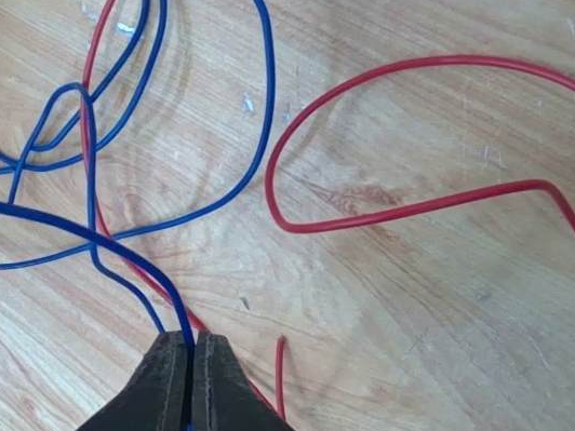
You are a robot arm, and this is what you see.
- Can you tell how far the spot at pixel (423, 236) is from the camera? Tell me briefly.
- Roughly 6.8 inches.
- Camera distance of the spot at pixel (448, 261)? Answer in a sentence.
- It's about 6.7 inches away.
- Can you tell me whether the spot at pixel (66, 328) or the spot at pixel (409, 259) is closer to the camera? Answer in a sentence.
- That would be the spot at pixel (409, 259).
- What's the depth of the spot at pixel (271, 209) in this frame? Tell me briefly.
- About 7.2 inches from the camera.
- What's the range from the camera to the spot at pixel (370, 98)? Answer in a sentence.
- The spot at pixel (370, 98) sits about 6.6 inches away.
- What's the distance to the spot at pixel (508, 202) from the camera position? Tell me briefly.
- Roughly 6.4 inches from the viewpoint.
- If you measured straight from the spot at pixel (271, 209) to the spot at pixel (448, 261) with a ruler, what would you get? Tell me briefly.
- Looks like 1.8 inches.
